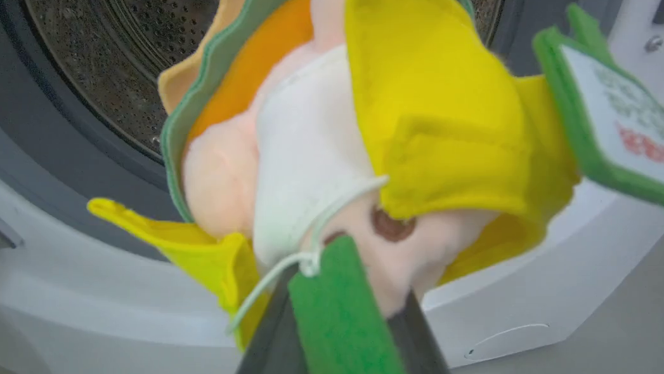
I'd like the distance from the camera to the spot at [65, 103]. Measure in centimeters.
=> 18.2 cm
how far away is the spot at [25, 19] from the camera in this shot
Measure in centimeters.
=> 16.0 cm
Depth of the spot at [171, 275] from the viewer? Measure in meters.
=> 0.263 m
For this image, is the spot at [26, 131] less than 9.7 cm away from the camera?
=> no
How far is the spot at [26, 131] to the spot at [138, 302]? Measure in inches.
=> 6.2 in
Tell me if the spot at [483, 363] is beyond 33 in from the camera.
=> no
